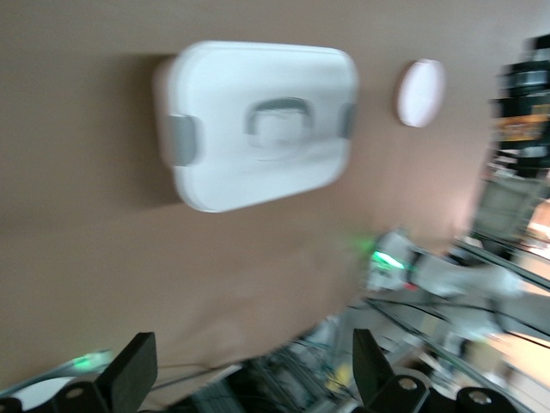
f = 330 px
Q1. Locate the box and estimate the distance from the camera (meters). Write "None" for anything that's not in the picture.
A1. (258,120), 0.502 m

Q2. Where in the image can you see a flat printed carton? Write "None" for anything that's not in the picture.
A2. None

